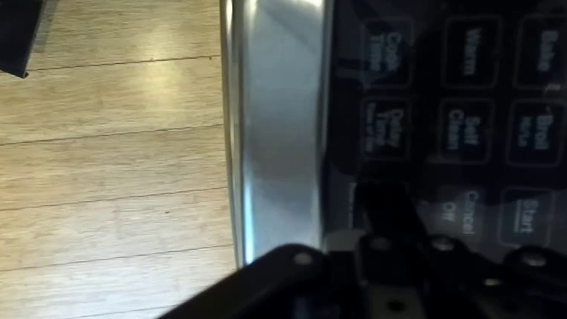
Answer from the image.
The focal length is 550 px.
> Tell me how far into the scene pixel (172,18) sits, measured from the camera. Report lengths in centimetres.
Estimated at 101.2 centimetres.
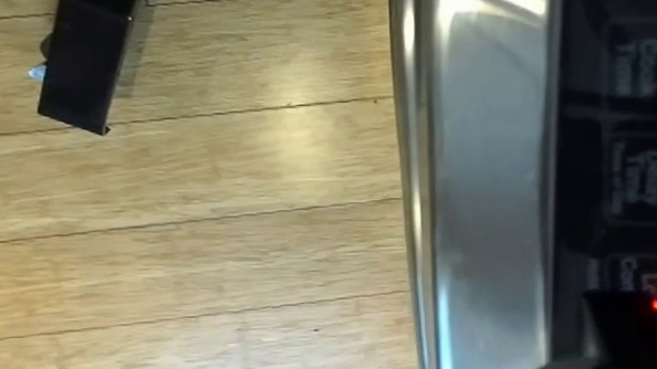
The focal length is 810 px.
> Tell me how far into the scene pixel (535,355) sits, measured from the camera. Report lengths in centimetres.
Estimated at 17.5 centimetres.
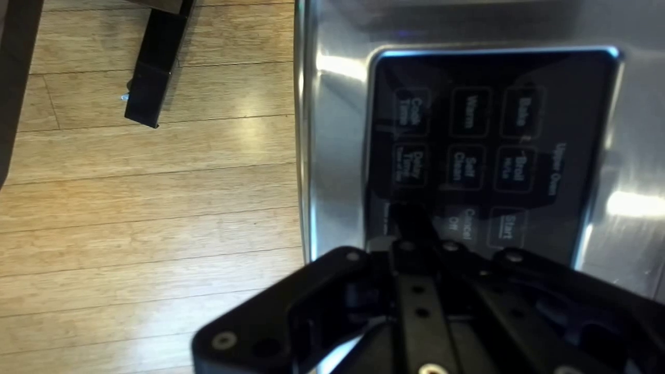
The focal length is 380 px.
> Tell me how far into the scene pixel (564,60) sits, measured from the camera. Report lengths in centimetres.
Estimated at 13.6 centimetres.
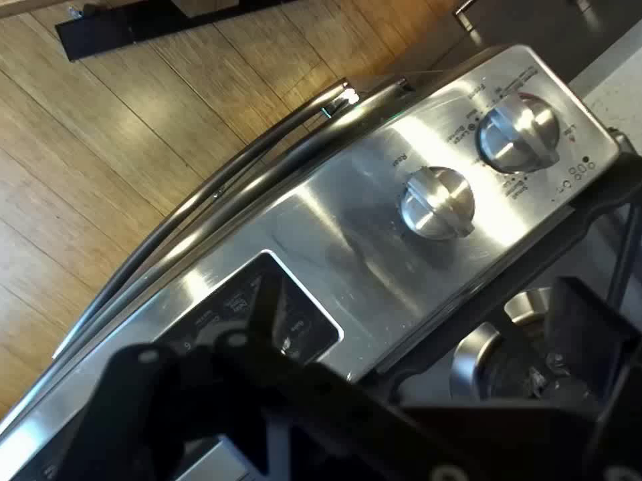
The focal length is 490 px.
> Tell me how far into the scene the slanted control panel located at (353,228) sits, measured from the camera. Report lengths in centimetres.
Estimated at 35.3 centimetres.
